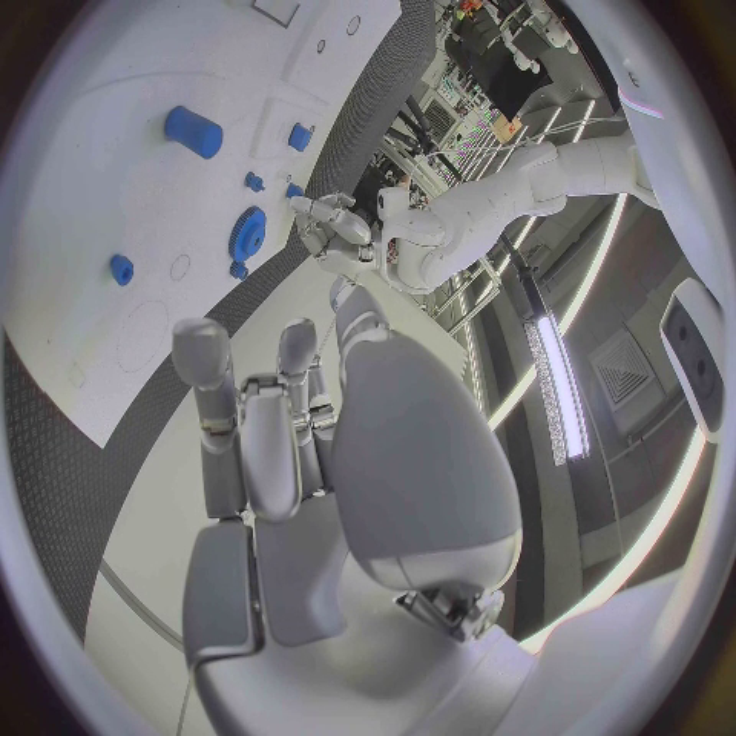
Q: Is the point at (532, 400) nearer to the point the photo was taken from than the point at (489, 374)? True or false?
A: True
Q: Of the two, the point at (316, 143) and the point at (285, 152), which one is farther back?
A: The point at (316, 143)
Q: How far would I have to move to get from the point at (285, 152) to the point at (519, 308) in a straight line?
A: 3.0 m
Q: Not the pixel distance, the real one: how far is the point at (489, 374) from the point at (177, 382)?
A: 2.9 m
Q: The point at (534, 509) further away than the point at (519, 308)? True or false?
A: False
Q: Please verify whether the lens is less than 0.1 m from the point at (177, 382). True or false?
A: False
